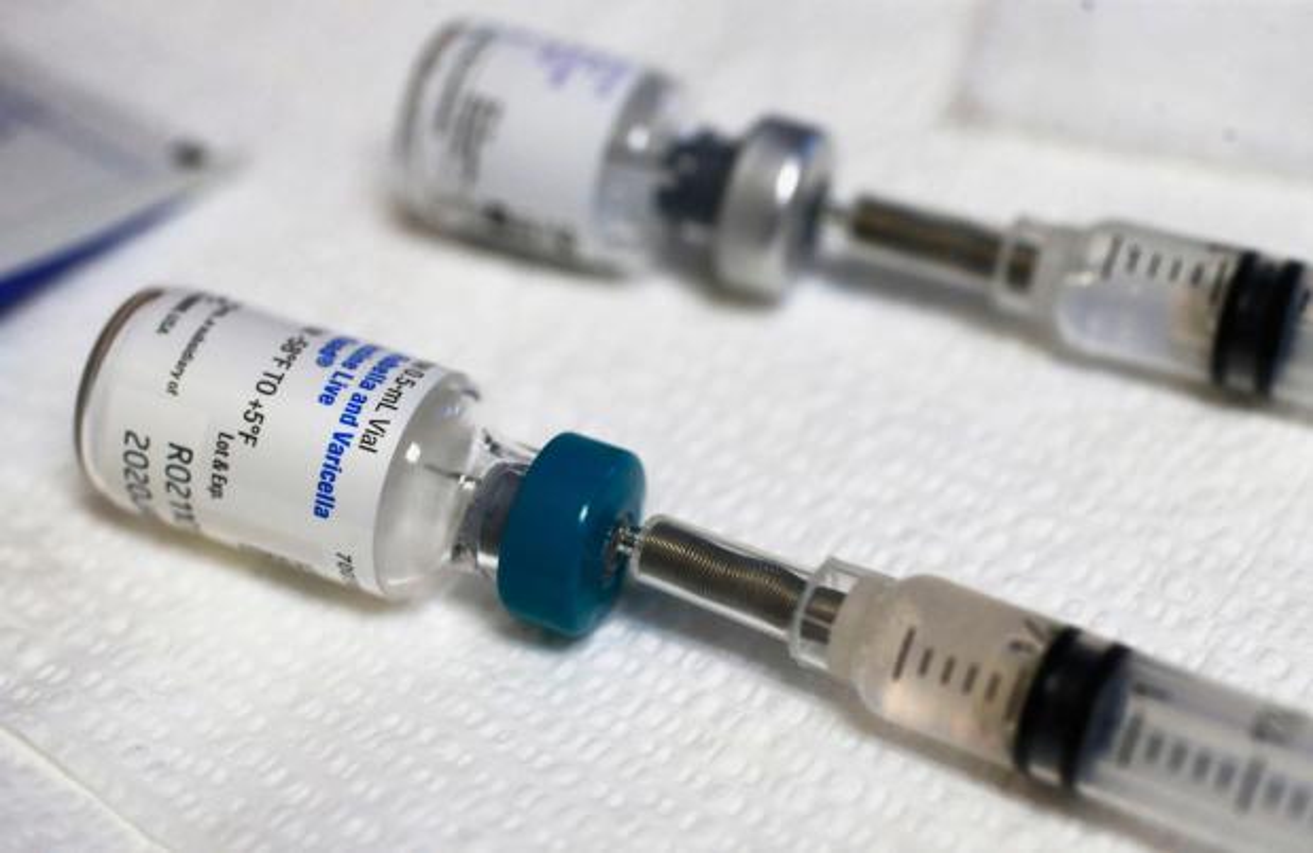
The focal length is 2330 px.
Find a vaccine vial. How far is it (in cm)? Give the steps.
Location: (295, 442)
Opposite edges: (83, 374), (503, 514)
Size in pixels = sqrt((503 - 83)**2 + (514 - 374)**2) = 443 px
Real size ~ 2.8 cm
Distance from the camera = focal length * real size / size in pixels = 2330 * 2.8 / 443 = 14.7 cm
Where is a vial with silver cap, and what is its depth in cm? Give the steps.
Location: (599, 162)
Opposite edges: (404, 107), (815, 221)
Size in pixels = sqrt((815 - 404)**2 + (221 - 107)**2) = 427 px
Real size ~ 3.3 cm
Distance from the camera = focal length * real size / size in pixels = 2330 * 3.3 / 427 = 18.0 cm
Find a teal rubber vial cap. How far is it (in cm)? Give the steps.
Location: (569, 533)
Opposite edges: (539, 624), (597, 442)
Size in pixels = sqrt((597 - 539)**2 + (624 - 442)**2) = 191 px
Real size ~ 1.2 cm
Distance from the camera = focal length * real size / size in pixels = 2330 * 1.2 / 191 = 14.6 cm
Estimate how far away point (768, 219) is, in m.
0.174
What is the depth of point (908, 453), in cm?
16.4
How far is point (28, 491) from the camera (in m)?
0.164
